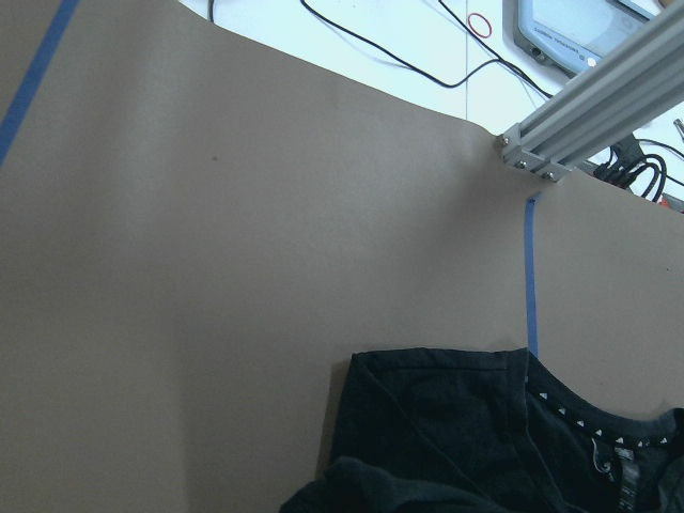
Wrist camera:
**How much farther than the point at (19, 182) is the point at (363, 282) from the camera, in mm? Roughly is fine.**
That's about 71 millimetres.

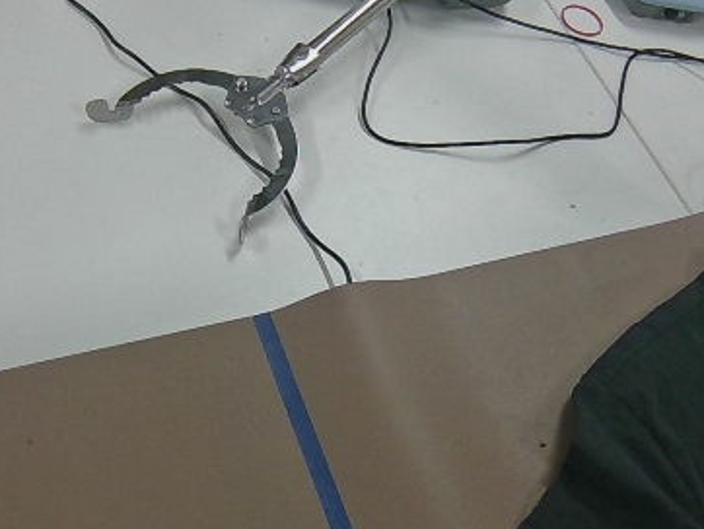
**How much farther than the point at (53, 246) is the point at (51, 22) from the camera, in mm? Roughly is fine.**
That's about 121 millimetres.

